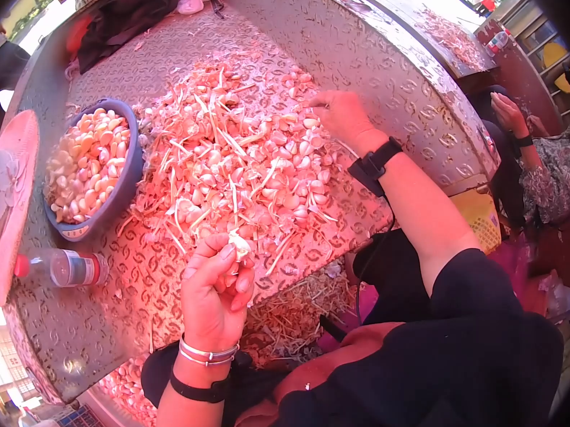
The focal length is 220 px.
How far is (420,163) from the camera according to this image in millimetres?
313

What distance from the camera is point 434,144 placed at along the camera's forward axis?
267 mm

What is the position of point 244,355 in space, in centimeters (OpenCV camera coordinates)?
(-5.2, 18.9, 24.9)

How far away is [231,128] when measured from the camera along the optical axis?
1.331 ft

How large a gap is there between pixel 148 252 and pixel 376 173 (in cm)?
40.9

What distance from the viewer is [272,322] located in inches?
25.20

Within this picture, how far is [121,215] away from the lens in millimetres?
358

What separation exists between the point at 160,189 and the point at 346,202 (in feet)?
1.13

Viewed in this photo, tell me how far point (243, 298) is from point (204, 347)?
0.07 meters

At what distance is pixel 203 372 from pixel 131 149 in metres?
0.33

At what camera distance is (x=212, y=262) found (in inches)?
7.57

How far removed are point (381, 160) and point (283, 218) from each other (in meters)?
0.18

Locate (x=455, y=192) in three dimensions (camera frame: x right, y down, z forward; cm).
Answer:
(26.5, -3.5, 26.8)

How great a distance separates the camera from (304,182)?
0.39m

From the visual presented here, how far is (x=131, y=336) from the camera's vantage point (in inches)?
12.59

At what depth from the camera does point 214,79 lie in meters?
0.42

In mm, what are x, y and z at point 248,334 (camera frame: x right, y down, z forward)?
(-121, 409, 663)

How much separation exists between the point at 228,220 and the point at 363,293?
566 mm
